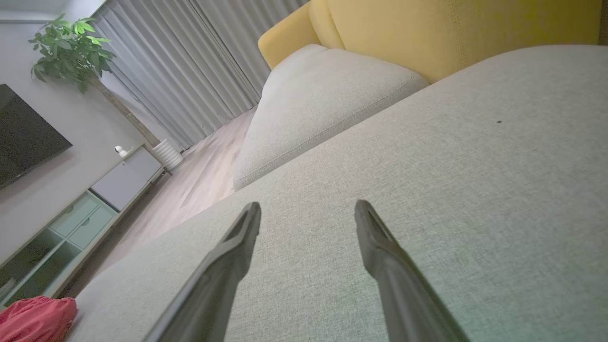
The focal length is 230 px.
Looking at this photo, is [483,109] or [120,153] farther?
[120,153]

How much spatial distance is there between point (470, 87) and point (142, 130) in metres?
3.659

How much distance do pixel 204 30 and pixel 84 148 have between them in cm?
204.6

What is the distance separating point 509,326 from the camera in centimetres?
11.6

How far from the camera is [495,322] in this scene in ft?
0.394

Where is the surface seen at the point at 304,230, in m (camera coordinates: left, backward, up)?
(0.000, -0.241, -0.041)

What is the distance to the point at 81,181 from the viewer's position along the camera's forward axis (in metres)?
2.233

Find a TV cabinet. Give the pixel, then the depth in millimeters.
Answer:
(75,223), 1784 millimeters

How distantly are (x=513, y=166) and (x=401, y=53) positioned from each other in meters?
0.595

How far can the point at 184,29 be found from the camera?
9.857 ft

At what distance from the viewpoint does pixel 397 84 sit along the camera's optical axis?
527 millimetres

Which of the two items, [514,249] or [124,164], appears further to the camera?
[124,164]

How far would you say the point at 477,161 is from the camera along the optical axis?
0.197 m

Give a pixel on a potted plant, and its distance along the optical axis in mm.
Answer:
[71,52], 2310 mm

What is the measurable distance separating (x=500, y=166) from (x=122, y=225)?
3024 mm

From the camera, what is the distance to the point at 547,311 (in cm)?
11.2

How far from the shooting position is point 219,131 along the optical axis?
3522 millimetres

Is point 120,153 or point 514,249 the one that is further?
point 120,153

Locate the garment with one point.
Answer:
(35,319)

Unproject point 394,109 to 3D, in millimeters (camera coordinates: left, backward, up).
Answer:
(-142, -366, 128)
